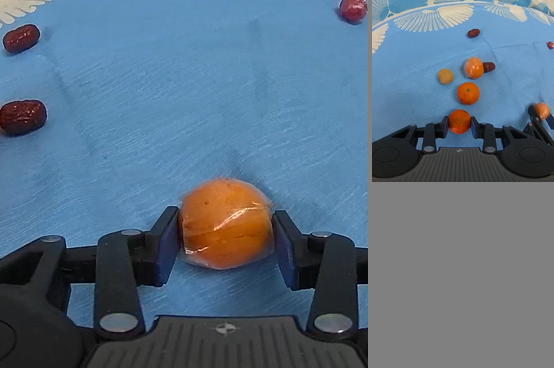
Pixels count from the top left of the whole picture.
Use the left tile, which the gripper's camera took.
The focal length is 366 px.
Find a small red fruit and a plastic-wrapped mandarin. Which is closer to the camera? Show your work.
Small red fruit: pixel (352, 8), depth ≈ 35.5 cm
Plastic-wrapped mandarin: pixel (224, 229), depth ≈ 12.1 cm
Depths: 12.1 < 35.5
Answer: plastic-wrapped mandarin
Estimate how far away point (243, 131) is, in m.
0.21
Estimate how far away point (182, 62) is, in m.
0.26
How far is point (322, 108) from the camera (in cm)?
23.4
